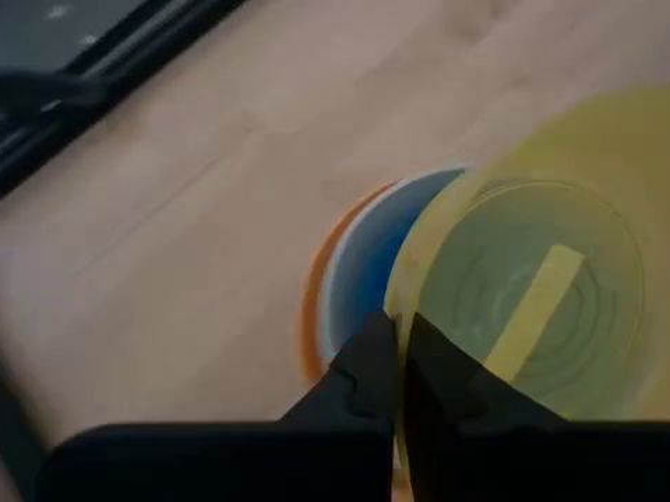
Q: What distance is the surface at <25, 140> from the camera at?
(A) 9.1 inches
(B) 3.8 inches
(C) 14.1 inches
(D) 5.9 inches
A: (C)
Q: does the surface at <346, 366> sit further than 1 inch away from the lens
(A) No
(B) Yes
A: (B)
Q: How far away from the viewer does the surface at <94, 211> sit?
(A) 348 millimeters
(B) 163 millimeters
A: (A)
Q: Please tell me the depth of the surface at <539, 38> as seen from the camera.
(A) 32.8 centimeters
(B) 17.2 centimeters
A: (A)
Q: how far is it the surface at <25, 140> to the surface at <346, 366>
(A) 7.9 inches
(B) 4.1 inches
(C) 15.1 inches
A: (C)
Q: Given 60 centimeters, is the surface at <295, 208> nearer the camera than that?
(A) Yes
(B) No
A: (A)
